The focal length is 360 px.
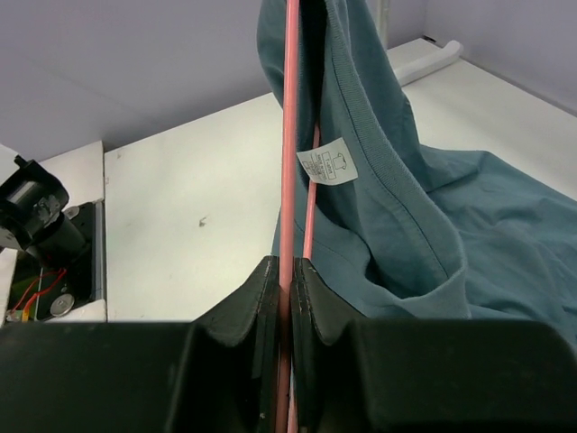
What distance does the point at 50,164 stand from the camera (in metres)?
0.67

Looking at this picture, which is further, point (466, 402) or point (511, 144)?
point (511, 144)

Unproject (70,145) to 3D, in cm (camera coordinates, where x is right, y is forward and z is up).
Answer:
(-41.5, 68.1, 13.4)

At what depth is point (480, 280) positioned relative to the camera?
13.29 inches

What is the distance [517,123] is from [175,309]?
0.55 m

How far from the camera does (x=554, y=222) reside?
0.39 metres

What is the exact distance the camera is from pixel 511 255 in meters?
0.35

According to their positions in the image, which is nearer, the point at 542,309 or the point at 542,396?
the point at 542,396

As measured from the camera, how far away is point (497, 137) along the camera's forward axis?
515mm

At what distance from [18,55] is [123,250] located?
1.208ft

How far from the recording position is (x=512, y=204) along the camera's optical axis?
0.40m

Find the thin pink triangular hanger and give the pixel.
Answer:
[290, 135]

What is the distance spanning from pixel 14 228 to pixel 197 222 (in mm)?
210

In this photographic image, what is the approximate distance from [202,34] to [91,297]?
47.8cm

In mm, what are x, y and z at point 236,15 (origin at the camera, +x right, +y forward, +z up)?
(-88, 635, 359)

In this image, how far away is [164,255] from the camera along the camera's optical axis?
1.543 feet

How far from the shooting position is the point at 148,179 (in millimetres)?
592

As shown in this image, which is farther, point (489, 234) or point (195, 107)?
point (195, 107)
